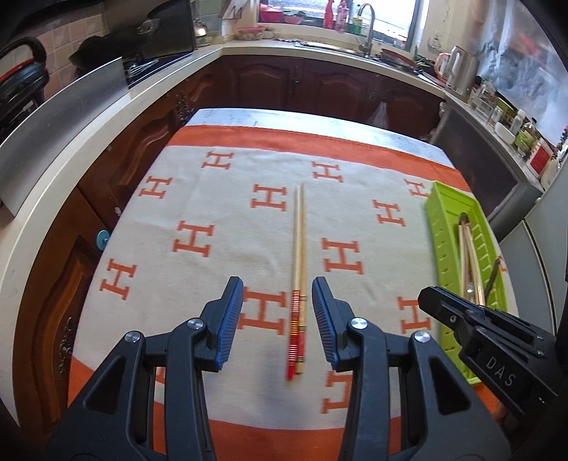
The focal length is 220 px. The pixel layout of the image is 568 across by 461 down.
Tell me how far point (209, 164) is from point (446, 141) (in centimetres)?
106.9

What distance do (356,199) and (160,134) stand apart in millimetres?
472

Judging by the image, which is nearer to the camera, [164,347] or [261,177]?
[164,347]

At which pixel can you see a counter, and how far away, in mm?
(107,117), 252 mm

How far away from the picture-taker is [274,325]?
7.51 inches

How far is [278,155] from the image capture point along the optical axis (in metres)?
0.35

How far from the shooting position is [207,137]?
37.0 centimetres

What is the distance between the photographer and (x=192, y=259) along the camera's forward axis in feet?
0.74

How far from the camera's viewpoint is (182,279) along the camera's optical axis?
8.25 inches

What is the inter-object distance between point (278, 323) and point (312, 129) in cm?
37.6

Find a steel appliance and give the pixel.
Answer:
(497,177)

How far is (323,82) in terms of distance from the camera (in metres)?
0.80

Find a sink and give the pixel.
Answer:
(340,49)

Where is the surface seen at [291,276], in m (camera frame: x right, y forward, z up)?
(0.014, 0.223, -0.054)

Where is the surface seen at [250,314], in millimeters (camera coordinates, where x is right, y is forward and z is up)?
(-26, 196, -87)

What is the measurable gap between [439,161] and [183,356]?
0.60 metres

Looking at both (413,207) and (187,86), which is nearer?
(413,207)

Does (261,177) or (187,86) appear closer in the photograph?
(261,177)

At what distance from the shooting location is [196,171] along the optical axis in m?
0.31

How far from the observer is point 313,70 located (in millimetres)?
753
